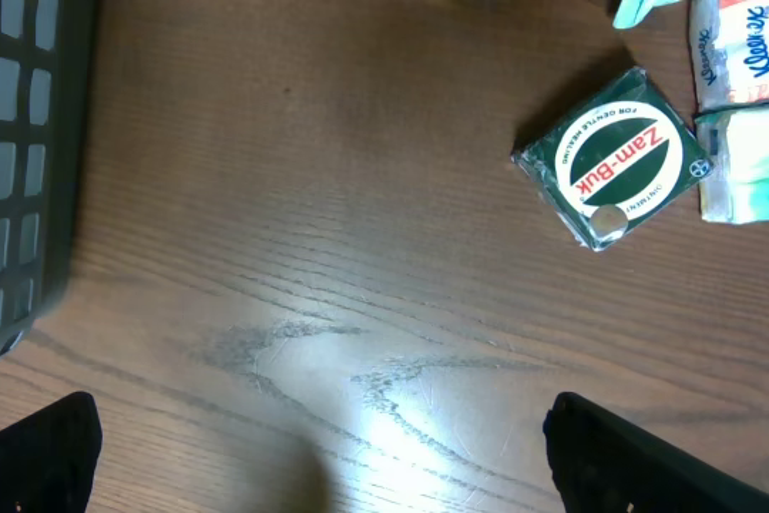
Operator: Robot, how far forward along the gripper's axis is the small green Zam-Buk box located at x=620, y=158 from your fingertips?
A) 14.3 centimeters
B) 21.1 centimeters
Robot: A)
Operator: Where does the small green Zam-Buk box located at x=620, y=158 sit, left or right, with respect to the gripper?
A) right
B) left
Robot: A)
